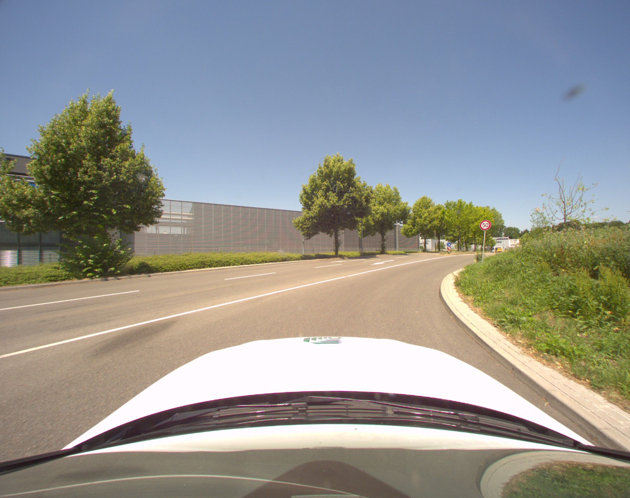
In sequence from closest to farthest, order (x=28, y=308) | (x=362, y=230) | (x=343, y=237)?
(x=28, y=308), (x=362, y=230), (x=343, y=237)

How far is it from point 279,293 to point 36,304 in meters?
6.50

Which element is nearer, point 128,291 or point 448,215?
point 128,291

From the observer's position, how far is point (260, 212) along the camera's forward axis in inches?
1415

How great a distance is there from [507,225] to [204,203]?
64.2m

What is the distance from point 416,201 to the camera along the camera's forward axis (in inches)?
1689

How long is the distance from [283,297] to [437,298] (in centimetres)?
446

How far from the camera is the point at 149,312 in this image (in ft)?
18.0

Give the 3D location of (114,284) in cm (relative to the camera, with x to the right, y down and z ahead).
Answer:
(-803, 144, 924)

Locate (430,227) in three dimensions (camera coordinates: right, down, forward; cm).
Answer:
(2066, -357, 4368)

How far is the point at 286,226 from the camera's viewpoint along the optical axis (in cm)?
3813

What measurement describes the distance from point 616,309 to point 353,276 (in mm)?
8075

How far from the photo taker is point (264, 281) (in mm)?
9628

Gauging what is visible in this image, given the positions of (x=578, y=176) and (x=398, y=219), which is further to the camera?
(x=398, y=219)

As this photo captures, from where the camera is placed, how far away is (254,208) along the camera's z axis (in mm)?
35445

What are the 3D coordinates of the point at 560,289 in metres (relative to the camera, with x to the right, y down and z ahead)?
(4.92, 0.86, 4.81)

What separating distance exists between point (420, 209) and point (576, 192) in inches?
1329

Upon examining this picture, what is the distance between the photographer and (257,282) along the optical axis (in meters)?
9.61

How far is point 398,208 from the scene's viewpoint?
2935 cm

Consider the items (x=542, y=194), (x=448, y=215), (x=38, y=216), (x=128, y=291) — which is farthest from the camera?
(x=448, y=215)

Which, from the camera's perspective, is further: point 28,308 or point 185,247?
point 185,247

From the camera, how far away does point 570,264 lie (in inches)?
265

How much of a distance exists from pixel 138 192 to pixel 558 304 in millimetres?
16799
